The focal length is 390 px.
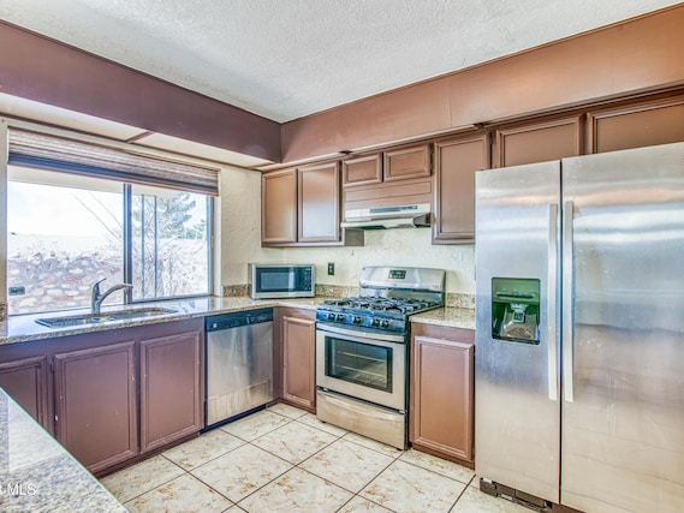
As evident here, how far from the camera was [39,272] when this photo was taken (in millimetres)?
2629

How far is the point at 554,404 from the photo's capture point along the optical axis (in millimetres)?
1958

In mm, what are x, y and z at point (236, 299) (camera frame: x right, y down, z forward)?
(-932, 381, 3448)

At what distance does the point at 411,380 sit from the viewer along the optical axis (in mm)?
2589

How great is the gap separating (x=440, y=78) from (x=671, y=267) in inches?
67.6

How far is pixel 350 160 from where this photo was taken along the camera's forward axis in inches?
129

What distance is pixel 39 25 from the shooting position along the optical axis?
202 cm

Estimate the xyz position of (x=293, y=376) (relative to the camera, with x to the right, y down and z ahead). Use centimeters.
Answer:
(-40, 100, 326)

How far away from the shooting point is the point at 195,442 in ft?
8.85

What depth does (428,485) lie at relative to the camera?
2238 millimetres

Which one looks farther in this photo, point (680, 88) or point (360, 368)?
point (360, 368)

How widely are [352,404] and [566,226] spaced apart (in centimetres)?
182

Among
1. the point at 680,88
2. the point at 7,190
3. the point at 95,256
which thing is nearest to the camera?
the point at 680,88

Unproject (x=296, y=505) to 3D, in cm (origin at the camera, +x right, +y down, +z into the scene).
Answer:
(-24, 130, 205)

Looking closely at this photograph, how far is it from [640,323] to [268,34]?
231cm

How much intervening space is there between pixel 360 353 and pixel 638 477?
161 centimetres

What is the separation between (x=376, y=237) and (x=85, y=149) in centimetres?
230

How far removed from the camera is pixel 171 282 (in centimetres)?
337

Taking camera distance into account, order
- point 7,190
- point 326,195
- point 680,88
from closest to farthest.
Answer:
point 680,88, point 7,190, point 326,195

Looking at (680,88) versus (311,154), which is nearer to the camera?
(680,88)

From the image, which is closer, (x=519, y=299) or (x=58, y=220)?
(x=519, y=299)

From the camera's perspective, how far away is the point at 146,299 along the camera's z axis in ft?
10.4

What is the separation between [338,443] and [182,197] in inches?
94.5
